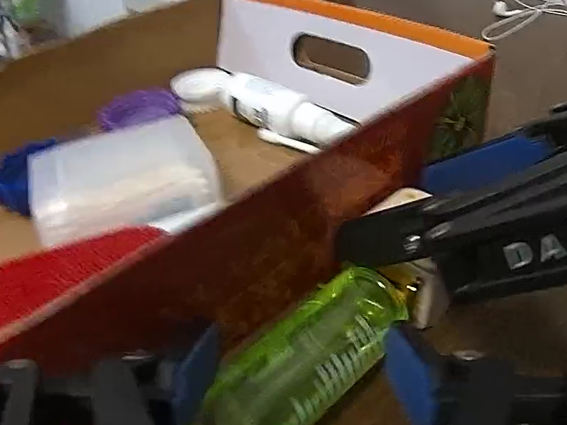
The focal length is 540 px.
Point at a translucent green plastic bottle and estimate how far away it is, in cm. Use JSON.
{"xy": [262, 403], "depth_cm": 14.7}
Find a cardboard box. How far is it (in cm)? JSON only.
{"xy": [245, 244], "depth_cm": 16.7}
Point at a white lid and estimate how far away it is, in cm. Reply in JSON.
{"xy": [198, 85], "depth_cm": 35.7}
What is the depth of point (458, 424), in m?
0.076
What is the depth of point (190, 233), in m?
0.147
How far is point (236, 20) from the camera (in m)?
0.383
